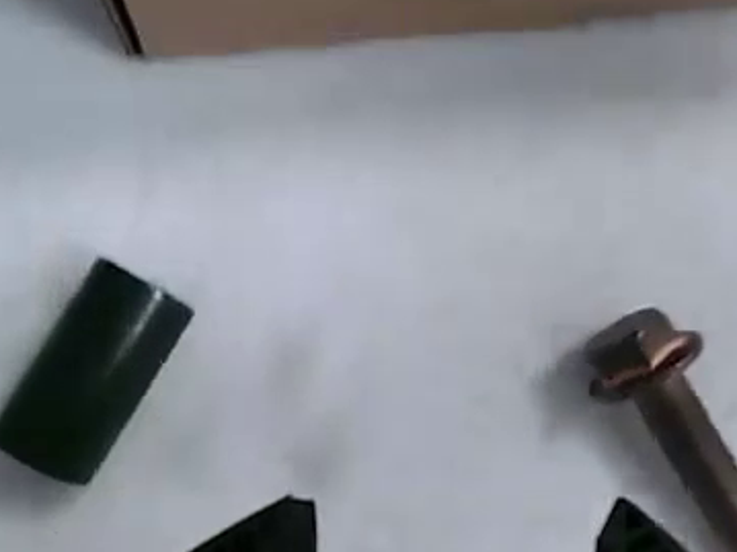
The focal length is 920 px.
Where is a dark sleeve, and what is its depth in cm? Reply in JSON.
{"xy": [89, 372], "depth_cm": 14.8}
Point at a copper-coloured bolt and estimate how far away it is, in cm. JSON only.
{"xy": [715, 487], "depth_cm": 16.5}
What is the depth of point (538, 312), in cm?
17.5
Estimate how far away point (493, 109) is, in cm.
17.8
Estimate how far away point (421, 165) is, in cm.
17.5
